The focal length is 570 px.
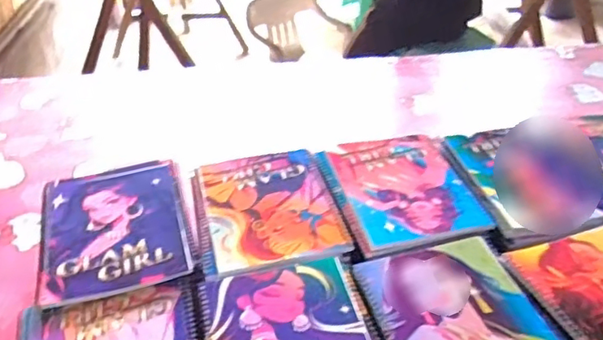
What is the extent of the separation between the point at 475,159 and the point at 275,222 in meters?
0.28

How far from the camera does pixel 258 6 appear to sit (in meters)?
2.48

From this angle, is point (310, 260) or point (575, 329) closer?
point (575, 329)

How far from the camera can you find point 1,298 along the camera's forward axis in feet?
2.32

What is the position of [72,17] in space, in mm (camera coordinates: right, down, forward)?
(-1082, -721, 2697)

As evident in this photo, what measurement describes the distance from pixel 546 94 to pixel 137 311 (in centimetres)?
92.4

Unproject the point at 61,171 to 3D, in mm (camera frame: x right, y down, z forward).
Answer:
(-389, 2, 922)

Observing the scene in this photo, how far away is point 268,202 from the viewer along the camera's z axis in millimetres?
682

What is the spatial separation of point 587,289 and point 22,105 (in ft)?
3.30

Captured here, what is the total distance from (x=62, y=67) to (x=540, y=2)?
83.81 inches

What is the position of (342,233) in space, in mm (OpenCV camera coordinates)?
(46, 70, 635)

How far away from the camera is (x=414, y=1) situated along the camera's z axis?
185.2 centimetres

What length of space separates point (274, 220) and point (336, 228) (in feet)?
0.24

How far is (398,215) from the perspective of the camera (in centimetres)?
65.7

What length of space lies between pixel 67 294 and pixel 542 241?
501 mm

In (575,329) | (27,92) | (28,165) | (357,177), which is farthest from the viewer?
(27,92)

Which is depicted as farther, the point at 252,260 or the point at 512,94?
the point at 512,94

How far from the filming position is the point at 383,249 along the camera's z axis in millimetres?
624

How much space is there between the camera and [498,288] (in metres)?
0.57

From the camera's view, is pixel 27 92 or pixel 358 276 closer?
pixel 358 276

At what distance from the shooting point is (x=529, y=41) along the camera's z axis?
246.8cm

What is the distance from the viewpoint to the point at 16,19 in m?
2.25

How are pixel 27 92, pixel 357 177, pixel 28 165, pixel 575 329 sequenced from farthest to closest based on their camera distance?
pixel 27 92 → pixel 28 165 → pixel 357 177 → pixel 575 329
